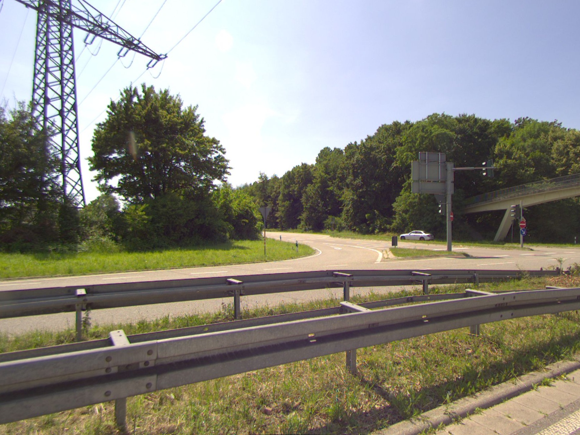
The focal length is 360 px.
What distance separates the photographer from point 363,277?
6.37 m

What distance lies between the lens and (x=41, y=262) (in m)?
14.0

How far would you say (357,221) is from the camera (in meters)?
69.0

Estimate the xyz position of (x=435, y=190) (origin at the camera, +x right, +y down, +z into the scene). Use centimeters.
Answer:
(965, -174, 2358)

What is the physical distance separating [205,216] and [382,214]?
47.7 m

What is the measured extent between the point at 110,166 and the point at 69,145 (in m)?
4.22

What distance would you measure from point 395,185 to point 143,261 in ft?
183

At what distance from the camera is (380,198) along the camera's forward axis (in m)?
65.7

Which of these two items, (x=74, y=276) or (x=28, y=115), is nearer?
(x=74, y=276)

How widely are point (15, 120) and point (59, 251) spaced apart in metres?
8.97

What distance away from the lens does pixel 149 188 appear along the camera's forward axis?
25.9 metres

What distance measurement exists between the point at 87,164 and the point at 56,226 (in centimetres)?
707

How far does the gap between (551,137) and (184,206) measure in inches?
2259

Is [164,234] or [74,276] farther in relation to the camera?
[164,234]

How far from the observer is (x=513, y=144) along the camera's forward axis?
51593 mm

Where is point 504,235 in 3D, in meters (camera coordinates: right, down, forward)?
(28.92, 2.34, 47.86)

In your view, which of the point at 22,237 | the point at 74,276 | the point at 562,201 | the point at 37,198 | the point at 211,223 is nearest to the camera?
the point at 74,276

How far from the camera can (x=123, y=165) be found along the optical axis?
82.6 ft

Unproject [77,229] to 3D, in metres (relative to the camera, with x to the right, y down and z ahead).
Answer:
(-12.36, 0.69, 20.80)

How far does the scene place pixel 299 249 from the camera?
82.1ft

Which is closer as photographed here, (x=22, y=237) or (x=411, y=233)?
(x=22, y=237)

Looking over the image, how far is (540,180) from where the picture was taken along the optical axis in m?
47.8

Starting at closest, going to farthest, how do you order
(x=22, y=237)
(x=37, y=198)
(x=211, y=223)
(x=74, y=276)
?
(x=74, y=276), (x=22, y=237), (x=37, y=198), (x=211, y=223)
